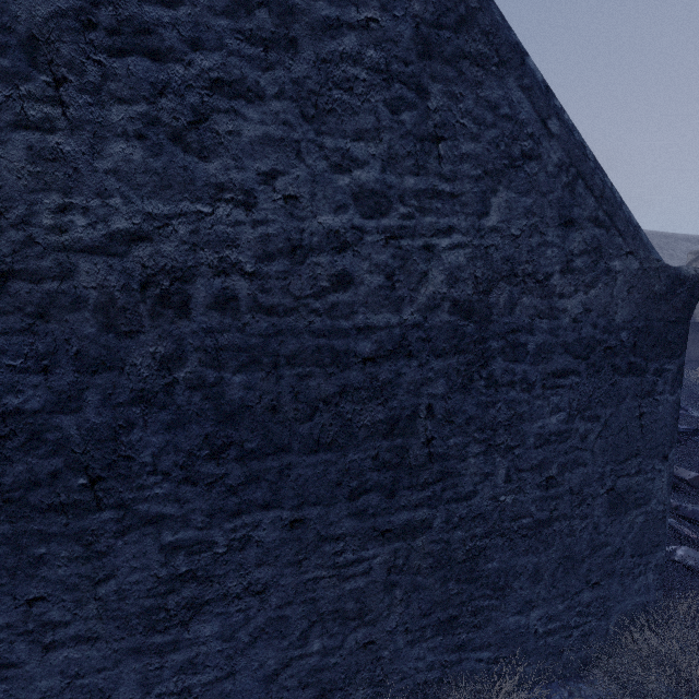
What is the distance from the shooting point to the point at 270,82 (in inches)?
70.8

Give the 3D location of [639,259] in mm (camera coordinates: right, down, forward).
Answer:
(2178, -677, 2625)

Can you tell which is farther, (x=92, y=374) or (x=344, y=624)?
(x=344, y=624)

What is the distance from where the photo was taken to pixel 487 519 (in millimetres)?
2508

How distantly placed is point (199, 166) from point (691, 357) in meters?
21.3

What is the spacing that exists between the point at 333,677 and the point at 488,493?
158 centimetres

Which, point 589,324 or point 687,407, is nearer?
point 589,324

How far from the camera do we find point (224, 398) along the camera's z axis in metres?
1.92

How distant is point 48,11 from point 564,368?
11.3ft

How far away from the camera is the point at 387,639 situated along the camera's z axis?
2.36m

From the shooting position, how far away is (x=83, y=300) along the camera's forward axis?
169cm

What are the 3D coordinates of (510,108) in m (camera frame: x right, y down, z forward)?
(1.01, -1.51, 2.19)

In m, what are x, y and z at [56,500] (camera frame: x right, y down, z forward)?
(-1.47, 0.76, 1.75)

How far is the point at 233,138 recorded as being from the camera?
178cm

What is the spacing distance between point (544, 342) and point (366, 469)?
153 centimetres

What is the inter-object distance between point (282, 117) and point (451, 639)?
3519 millimetres

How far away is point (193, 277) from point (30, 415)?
101cm

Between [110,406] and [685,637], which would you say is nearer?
[110,406]

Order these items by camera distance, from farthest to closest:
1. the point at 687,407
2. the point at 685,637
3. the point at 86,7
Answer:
the point at 687,407, the point at 685,637, the point at 86,7

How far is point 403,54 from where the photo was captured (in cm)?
197

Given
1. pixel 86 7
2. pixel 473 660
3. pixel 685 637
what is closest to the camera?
pixel 86 7

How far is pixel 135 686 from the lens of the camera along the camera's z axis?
1954 mm

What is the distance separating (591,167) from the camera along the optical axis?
8.01 ft
